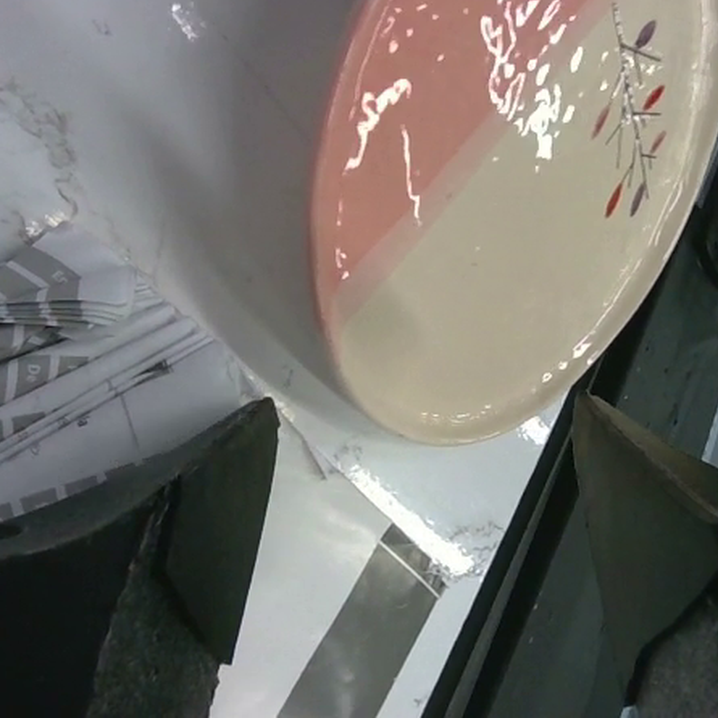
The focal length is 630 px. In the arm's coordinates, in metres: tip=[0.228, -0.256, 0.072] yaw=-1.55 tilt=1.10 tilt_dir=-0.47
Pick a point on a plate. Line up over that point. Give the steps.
Plate: at (525, 113)
Where the gripper would land: (283, 397)
Gap right in the picture ≈ 0.053 m
Gap up in the picture ≈ 0.087 m
Picture right, in the arm's axes = (cos(yaw), sin(yaw)) = (cos(-1.55), sin(-1.55)) = (0.021, -1.000)
Picture up, in the arm's axes = (-sin(yaw), cos(yaw)) = (1.000, 0.021)
Move = gap right × picture right + gap up × picture up = 0.053 × (0.021, -1.000) + 0.087 × (1.000, 0.021) = (0.088, -0.051) m
Target = tip + move = (0.228, -0.256) + (0.088, -0.051) = (0.316, -0.307) m
Distance to move = √(0.088² + (-0.051)²) = 0.102 m
Lined up to begin with (within 0.02 m)? 0.102 ≥ 0.02, so no
